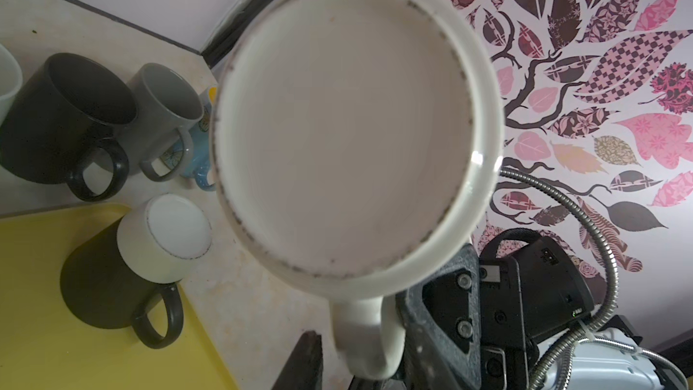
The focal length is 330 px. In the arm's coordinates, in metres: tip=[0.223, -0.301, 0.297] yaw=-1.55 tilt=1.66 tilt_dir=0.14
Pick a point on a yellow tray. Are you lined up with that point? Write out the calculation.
Yellow tray: at (17, 386)
Going straight down, the gripper lands at: (359, 352)
Gap right in the picture ≈ -0.044 m
Gap up in the picture ≈ 0.104 m (measured parallel to the ground, though from here the point appears below the landing spot)
Picture right, in the arm's axes = (cos(yaw), sin(yaw)) = (cos(-1.55), sin(-1.55)) = (0.021, -1.000)
Picture up, in the arm's axes = (-sin(yaw), cos(yaw)) = (1.000, 0.021)
Move = gap right × picture right + gap up × picture up = -0.044 × (0.021, -1.000) + 0.104 × (1.000, 0.021) = (0.103, 0.046) m
Target = tip + move = (0.223, -0.301) + (0.103, 0.046) = (0.326, -0.255) m
Length of the move = √(0.103² + 0.046²) = 0.113 m
Lined up (within 0.02 m)? 0.113 ≥ 0.02, so no
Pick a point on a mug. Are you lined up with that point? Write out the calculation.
Mug: at (124, 272)
Going straight down, the gripper lands at: (359, 352)
Gap right in the picture ≈ -0.052 m
Gap up in the picture ≈ 0.163 m
Picture right, in the arm's axes = (cos(yaw), sin(yaw)) = (cos(-1.55), sin(-1.55)) = (0.021, -1.000)
Picture up, in the arm's axes = (-sin(yaw), cos(yaw)) = (1.000, 0.021)
Move = gap right × picture right + gap up × picture up = -0.052 × (0.021, -1.000) + 0.163 × (1.000, 0.021) = (0.162, 0.055) m
Target = tip + move = (0.223, -0.301) + (0.162, 0.055) = (0.385, -0.246) m
Length of the move = √(0.162² + 0.055²) = 0.171 m
Lined up (within 0.02 m)? 0.171 ≥ 0.02, so no
